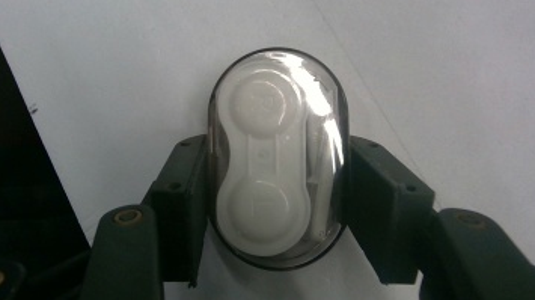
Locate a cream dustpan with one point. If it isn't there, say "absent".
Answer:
absent
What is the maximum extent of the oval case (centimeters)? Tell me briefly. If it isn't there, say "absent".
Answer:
Along its longest axis, the oval case measures 5.9 cm.
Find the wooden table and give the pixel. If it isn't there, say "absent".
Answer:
absent
